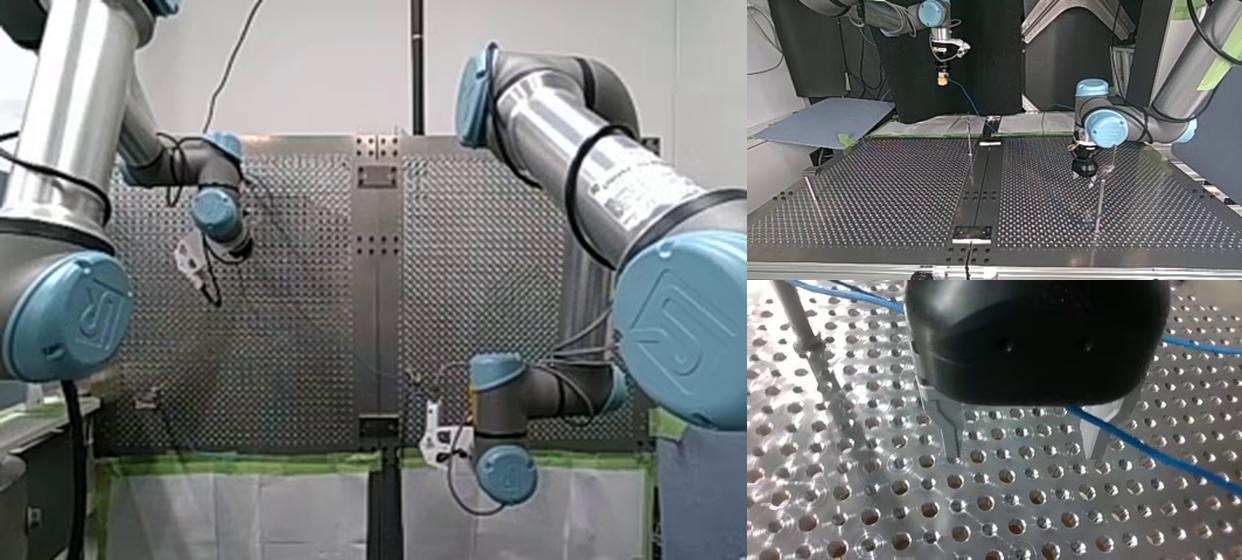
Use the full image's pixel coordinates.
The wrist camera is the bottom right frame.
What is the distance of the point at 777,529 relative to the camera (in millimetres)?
166

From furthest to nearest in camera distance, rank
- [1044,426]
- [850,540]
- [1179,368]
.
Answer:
[1179,368] > [1044,426] > [850,540]

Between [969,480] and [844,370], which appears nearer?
[969,480]

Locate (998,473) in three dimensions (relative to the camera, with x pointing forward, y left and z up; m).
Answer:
(0.196, 0.000, -0.023)

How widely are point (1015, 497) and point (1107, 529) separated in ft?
0.16

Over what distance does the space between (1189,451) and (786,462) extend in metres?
0.23

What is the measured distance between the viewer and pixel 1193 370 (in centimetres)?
26.4

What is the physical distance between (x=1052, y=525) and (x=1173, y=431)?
10.7cm

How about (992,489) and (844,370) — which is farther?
(844,370)

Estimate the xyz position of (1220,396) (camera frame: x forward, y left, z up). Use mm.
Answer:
(249, -155, 25)

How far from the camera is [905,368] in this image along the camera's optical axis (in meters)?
0.23

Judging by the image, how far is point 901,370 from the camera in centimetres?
23.0

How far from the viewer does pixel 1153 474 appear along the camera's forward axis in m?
0.21

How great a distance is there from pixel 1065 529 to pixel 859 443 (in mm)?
120

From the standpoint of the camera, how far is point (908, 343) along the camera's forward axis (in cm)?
24.4

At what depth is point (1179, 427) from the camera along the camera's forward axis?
229 millimetres

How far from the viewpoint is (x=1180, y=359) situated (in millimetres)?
267
